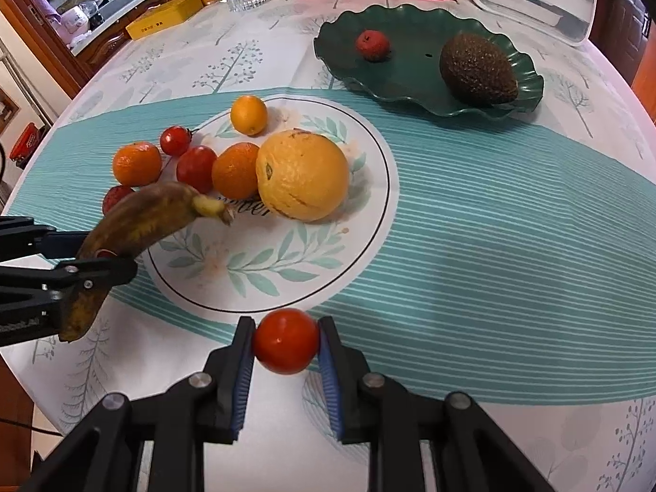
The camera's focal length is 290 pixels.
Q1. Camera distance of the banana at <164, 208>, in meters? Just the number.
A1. 0.151

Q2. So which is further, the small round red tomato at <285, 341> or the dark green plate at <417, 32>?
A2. dark green plate

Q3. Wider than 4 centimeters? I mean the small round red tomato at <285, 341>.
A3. no

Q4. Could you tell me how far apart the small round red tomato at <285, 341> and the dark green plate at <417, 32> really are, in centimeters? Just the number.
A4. 35.7

